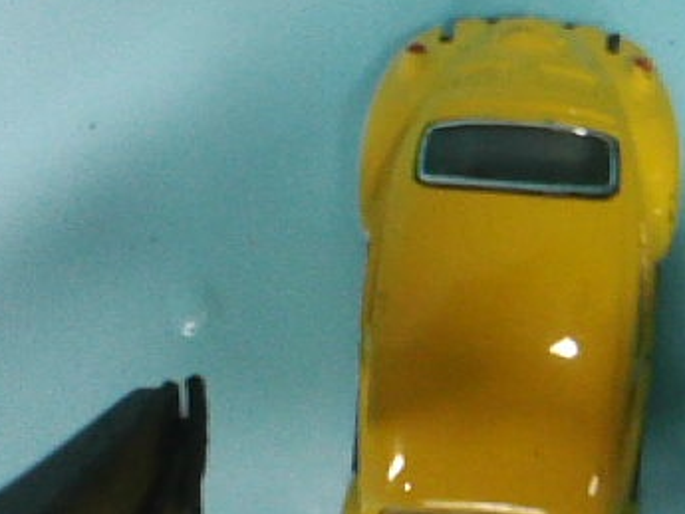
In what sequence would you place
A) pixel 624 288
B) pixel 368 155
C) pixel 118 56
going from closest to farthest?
1. pixel 624 288
2. pixel 368 155
3. pixel 118 56

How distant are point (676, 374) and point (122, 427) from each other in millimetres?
96

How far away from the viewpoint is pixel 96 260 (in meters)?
0.176

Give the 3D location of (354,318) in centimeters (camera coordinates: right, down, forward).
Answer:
(0.2, 1.1, 16.8)

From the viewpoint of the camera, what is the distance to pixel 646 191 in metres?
0.131

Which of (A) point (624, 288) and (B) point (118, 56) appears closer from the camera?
(A) point (624, 288)

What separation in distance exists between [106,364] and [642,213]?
0.099 metres

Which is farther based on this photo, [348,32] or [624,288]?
[348,32]

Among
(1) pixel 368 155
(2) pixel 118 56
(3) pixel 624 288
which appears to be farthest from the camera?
(2) pixel 118 56

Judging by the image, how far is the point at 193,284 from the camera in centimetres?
17.3

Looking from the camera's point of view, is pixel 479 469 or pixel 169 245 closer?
pixel 479 469

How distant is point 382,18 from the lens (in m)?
0.160

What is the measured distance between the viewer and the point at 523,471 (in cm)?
12.6

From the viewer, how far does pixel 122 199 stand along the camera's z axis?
0.174 metres

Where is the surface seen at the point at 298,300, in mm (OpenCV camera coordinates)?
(-7, 7, 169)

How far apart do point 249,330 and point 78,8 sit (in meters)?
0.062

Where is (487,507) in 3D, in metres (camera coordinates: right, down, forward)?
(0.019, 0.033, 0.128)

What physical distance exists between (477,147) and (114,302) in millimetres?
78

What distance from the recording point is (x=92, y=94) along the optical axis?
17.2 cm

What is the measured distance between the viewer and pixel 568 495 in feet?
0.413

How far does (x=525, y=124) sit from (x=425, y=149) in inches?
0.54

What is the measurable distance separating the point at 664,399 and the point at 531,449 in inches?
1.77

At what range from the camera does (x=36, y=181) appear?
176 millimetres
